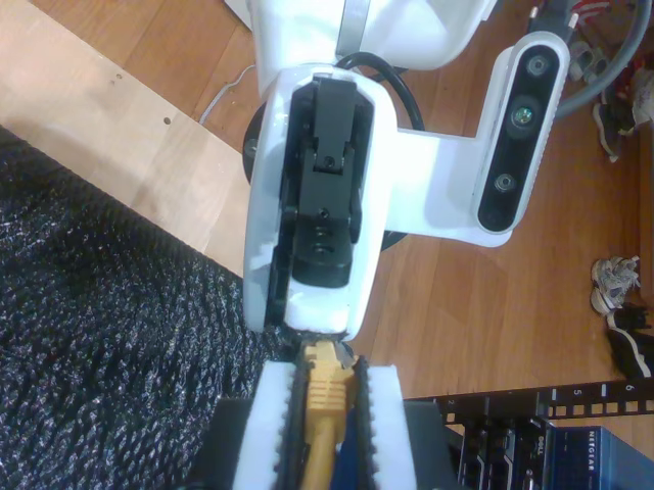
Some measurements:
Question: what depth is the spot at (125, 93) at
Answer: It's about 63.5 cm away.

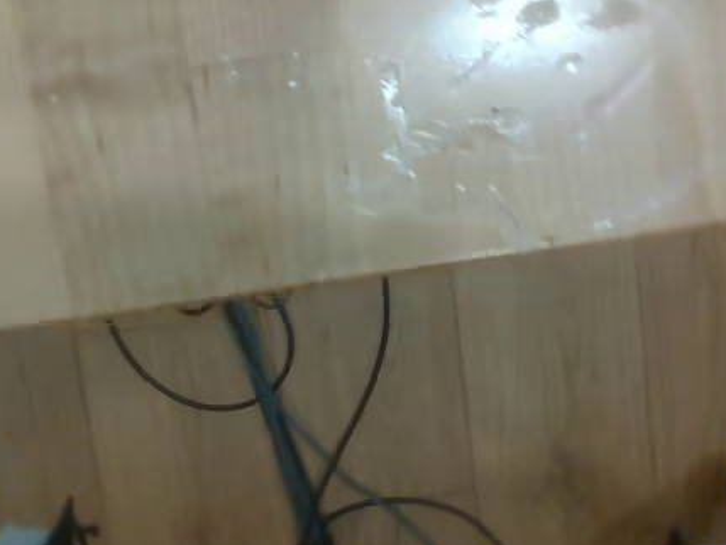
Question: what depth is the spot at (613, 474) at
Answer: It's about 113.7 cm away.

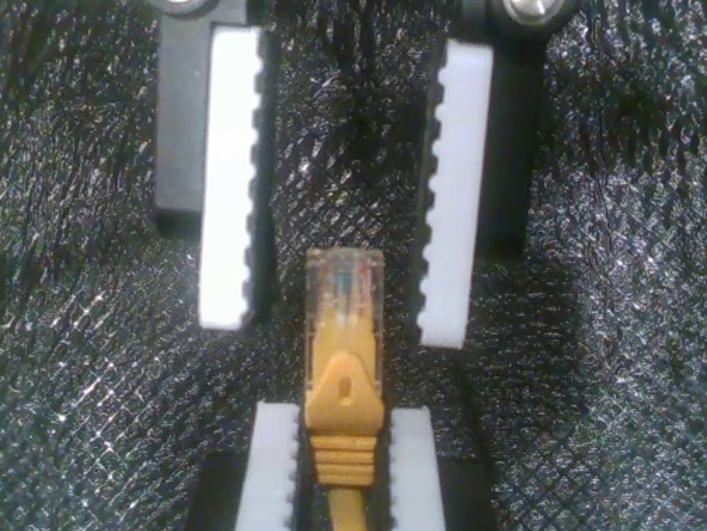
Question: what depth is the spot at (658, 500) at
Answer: It's about 35.2 cm away.

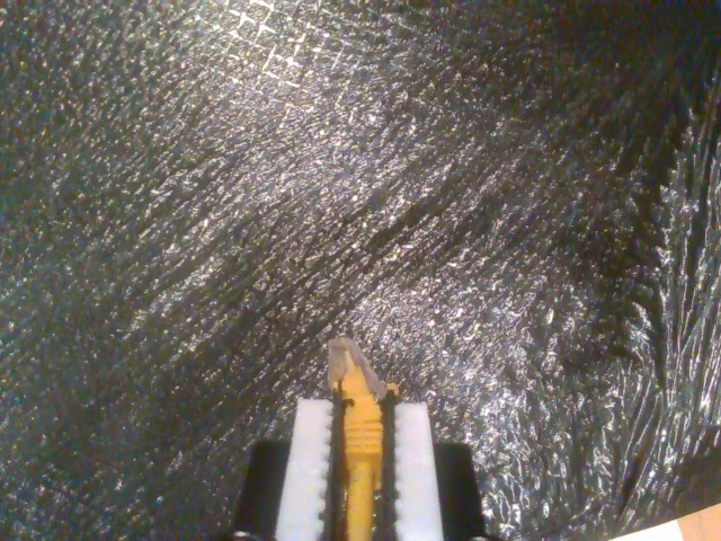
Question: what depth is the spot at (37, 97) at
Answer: It's about 29.7 cm away.

